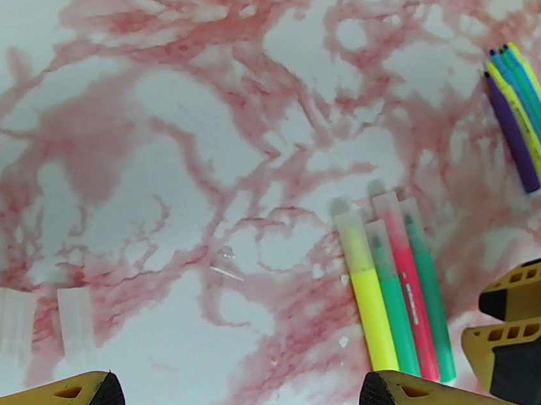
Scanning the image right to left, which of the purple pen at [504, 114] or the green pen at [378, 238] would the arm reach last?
the green pen
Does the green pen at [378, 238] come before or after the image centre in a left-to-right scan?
after
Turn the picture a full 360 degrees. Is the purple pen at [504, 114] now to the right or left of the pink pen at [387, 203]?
right
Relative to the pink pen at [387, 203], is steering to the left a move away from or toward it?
away from
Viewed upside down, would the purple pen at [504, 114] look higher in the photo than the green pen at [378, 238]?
no
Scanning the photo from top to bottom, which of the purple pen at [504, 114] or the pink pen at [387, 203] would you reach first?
the purple pen
